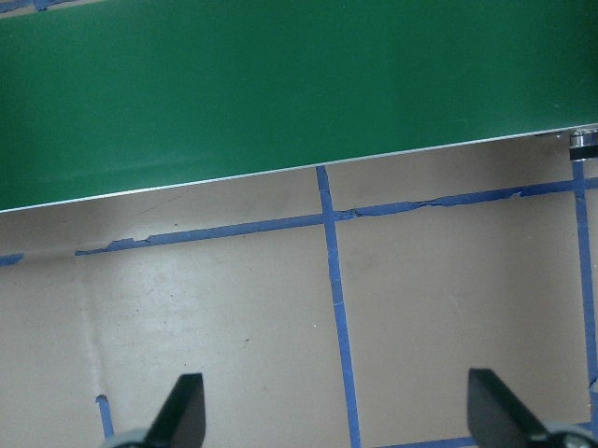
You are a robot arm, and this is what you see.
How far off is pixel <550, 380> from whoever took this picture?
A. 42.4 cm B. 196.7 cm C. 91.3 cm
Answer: A
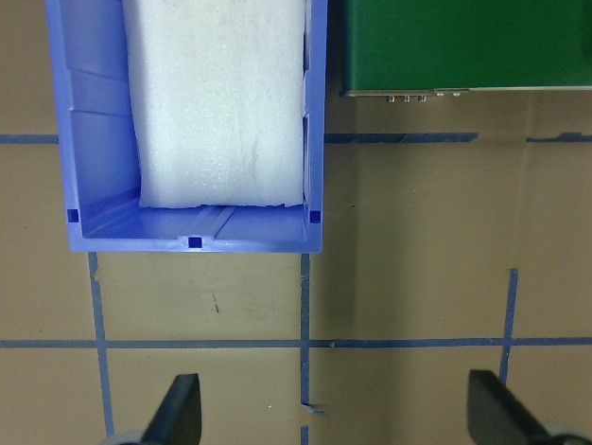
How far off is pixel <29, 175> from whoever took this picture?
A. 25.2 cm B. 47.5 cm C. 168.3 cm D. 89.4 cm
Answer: B
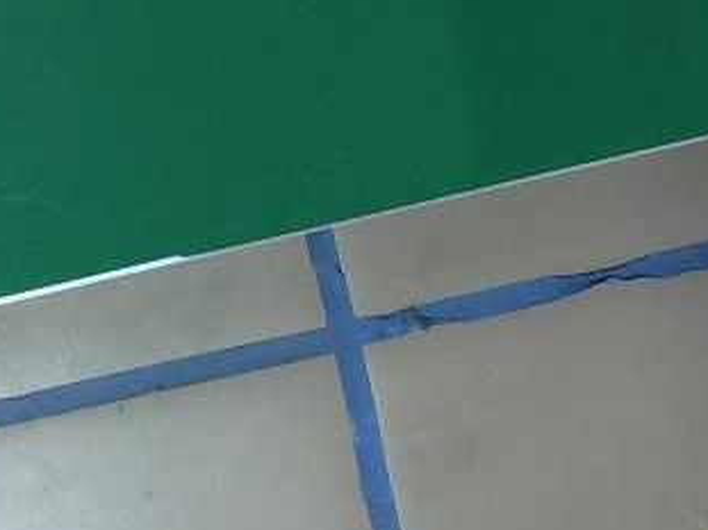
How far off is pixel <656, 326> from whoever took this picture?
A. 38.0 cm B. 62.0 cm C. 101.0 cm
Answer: A
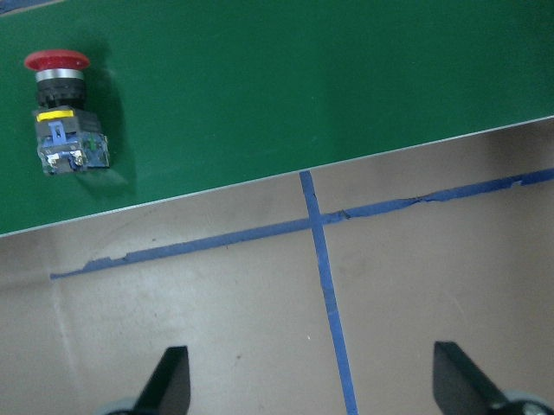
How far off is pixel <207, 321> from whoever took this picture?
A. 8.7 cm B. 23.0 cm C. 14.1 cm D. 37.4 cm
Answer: D
